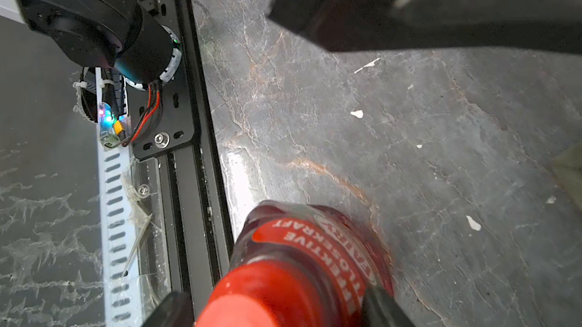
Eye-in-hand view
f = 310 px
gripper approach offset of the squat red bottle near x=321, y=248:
1.4 cm.
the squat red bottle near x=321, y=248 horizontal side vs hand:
Right.
